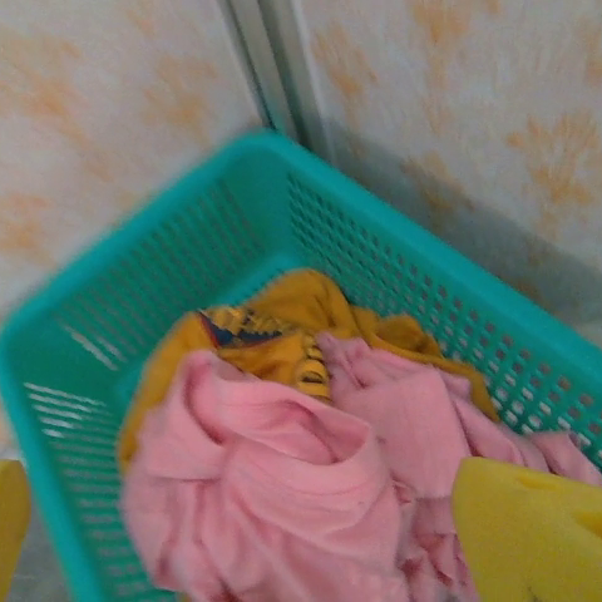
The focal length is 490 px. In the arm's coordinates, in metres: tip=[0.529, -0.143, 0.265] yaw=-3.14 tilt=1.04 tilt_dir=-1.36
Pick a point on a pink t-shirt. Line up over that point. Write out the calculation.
Pink t-shirt: at (257, 491)
Where the gripper would land: (354, 548)
Offset right in the picture ≈ -0.046 m
Offset up in the picture ≈ 0.028 m
Picture right, in the arm's axes = (cos(yaw), sin(yaw)) = (cos(-3.14), sin(-3.14)) = (-1.000, -0.002)
Picture up, in the arm's axes = (-sin(yaw), cos(yaw)) = (0.002, -1.000)
Move = offset right · picture right + offset up · picture up = -0.046 · (-1.000, -0.002) + 0.028 · (0.002, -1.000) = (0.046, -0.028) m
Goal = tip + move = (0.529, -0.143) + (0.046, -0.028) = (0.575, -0.171) m
Distance to move = √(0.046² + (-0.028)²) = 0.054 m
Lined up before the move (within 0.02 m)? 0.054 ≥ 0.02, so no
